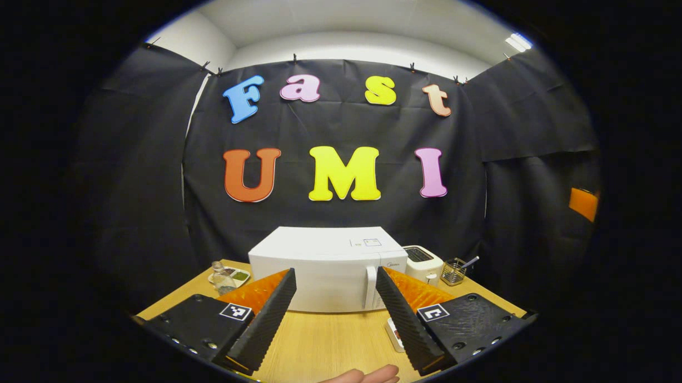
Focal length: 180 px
How much is the distance from pixel (220, 252) to the white microwave oven @ (328, 264) in m? Answer: 0.776 m.
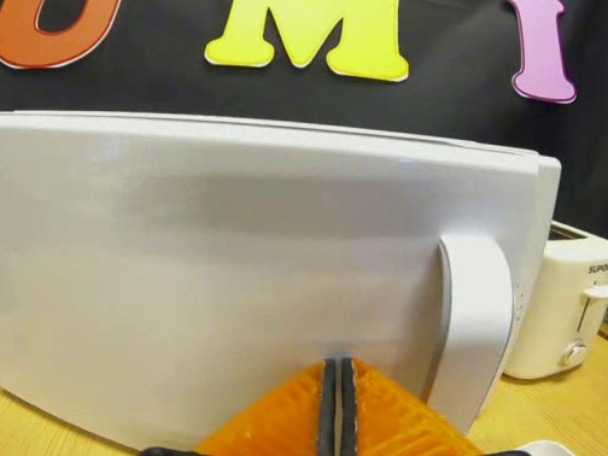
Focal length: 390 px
How much is the distance from the white microwave @ (192, 262) to the curved handle @ (475, 322) in m? Answer: 0.105 m.
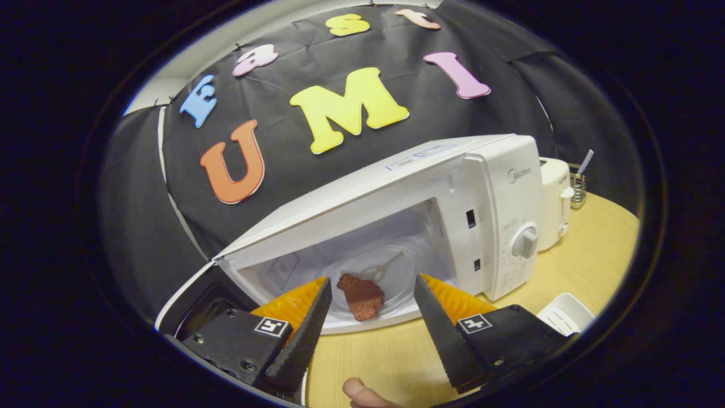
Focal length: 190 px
How much is the distance from the meat @ (361, 296) to pixel (500, 120) in m? Answer: 0.836 m.
